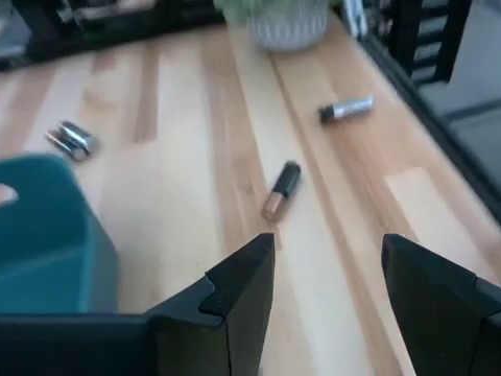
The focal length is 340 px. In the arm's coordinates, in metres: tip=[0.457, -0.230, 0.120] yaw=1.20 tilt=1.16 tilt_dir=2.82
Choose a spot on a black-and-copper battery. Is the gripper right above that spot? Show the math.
Black-and-copper battery: at (288, 179)
Going straight down, the gripper lands at: (339, 364)
Offset right in the image ≈ -0.028 m
Offset up in the image ≈ 0.123 m
Image right, in the arm's axes = (cos(yaw), sin(yaw)) = (cos(1.20), sin(1.20)) = (0.362, 0.932)
Image up, in the arm's axes = (-sin(yaw), cos(yaw)) = (-0.932, 0.362)
Move = offset right * image right + offset up * image up = -0.028 * (0.362, 0.932) + 0.123 * (-0.932, 0.362) = (-0.125, 0.018) m
Goal = tip + move = (0.457, -0.230) + (-0.125, 0.018) = (0.332, -0.212) m
Distance to move = sqrt((-0.125)^2 + 0.018^2) = 0.126 m
Lined up (within 0.02 m)? 0.126 >= 0.02, so no
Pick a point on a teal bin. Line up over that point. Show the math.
Teal bin: at (40, 256)
Going straight down, the gripper lands at: (339, 364)
Offset right in the image ≈ -0.203 m
Offset up in the image ≈ 0.071 m
Image right, in the arm's axes = (cos(yaw), sin(yaw)) = (cos(1.20), sin(1.20)) = (0.362, 0.932)
Image up, in the arm's axes = (-sin(yaw), cos(yaw)) = (-0.932, 0.362)
Move = offset right * image right + offset up * image up = -0.203 * (0.362, 0.932) + 0.071 * (-0.932, 0.362) = (-0.140, -0.163) m
Goal = tip + move = (0.457, -0.230) + (-0.140, -0.163) = (0.317, -0.393) m
Distance to move = sqrt((-0.140)^2 + (-0.163)^2) = 0.215 m
Lined up before moving (within 0.02 m)? 0.215 >= 0.02, so no
